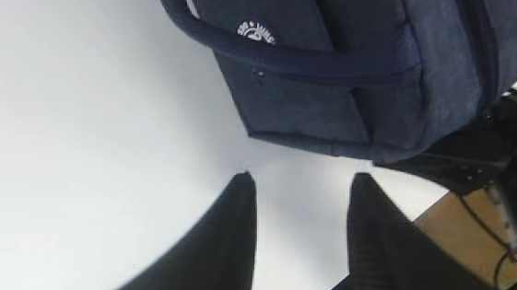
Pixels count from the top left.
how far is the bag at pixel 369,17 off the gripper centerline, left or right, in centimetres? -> 2.8 cm to the right to line up with the bag at pixel 369,17.
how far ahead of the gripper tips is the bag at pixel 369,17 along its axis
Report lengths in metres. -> Close to 0.084 m.
